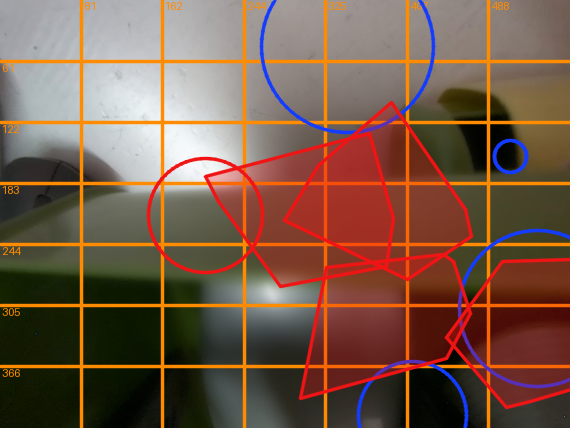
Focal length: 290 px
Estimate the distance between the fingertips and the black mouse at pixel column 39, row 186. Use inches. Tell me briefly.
About 5.7 inches.
